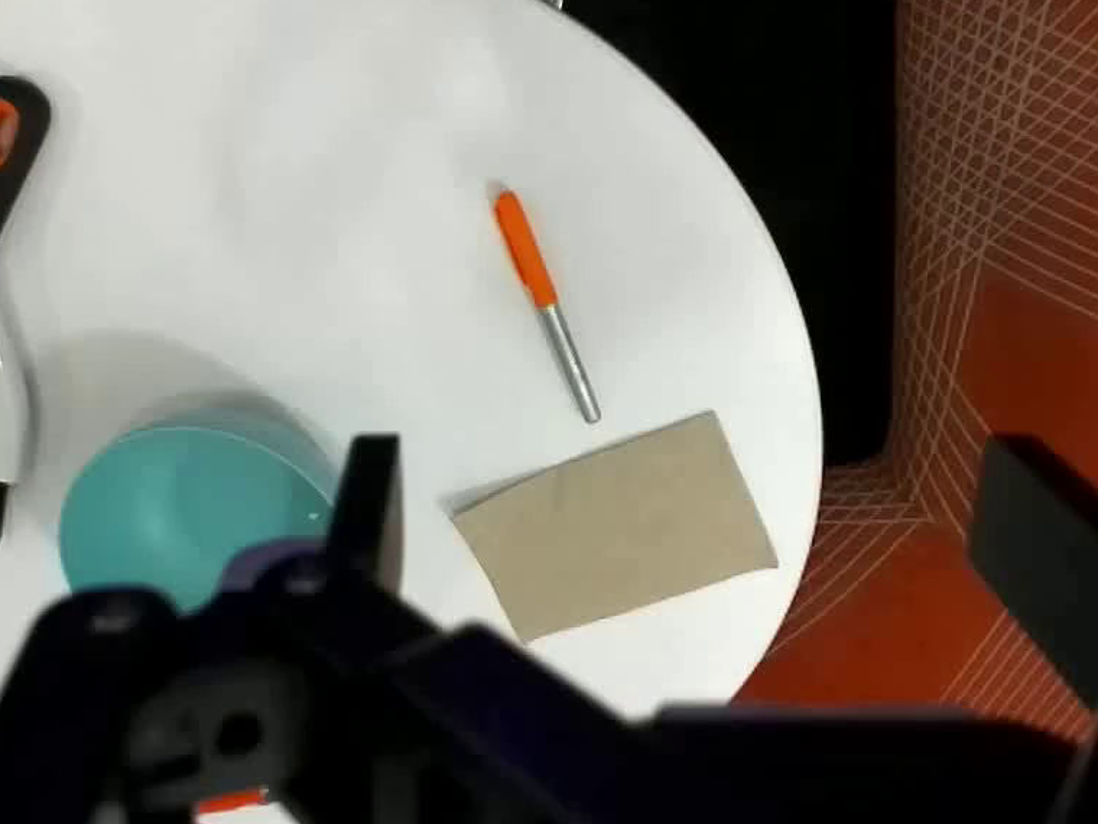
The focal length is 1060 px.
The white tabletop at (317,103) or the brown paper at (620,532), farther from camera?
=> The brown paper
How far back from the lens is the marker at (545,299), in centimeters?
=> About 57.1 centimeters
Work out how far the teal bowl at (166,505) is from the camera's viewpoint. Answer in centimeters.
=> About 64.1 centimeters
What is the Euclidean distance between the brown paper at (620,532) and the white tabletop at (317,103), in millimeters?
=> About 304 millimeters
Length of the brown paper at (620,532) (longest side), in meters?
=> About 0.166 meters
